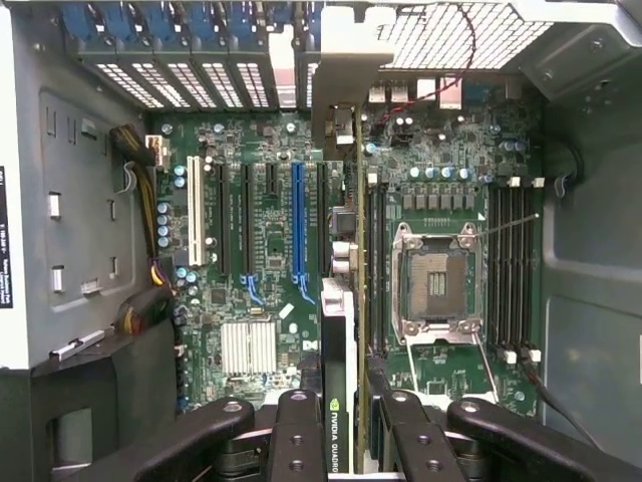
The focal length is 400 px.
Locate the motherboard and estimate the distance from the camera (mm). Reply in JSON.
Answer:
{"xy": [252, 300], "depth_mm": 326}

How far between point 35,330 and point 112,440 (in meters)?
0.073

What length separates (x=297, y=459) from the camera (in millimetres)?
76

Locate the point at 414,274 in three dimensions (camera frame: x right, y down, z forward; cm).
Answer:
(7.9, 2.4, 32.8)

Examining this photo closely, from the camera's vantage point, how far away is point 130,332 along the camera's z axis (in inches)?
10.05

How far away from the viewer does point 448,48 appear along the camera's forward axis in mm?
254

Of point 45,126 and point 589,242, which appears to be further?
point 589,242

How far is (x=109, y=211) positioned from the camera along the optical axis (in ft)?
0.853

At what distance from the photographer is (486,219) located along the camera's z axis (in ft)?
1.087

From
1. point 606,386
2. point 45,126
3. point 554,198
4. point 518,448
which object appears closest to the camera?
point 518,448

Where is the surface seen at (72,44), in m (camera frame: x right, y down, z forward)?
(-0.133, -0.108, 0.209)

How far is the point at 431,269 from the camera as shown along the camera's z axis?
0.329 m

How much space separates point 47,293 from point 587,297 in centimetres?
34.2

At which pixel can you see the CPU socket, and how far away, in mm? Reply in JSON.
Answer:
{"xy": [435, 286], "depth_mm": 331}

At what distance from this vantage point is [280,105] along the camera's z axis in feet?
1.011

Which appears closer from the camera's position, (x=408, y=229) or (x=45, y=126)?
(x=45, y=126)

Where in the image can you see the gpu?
(339, 300)

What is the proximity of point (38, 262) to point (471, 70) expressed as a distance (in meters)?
0.302

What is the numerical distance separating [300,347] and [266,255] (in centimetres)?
8.2

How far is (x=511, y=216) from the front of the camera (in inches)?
13.00
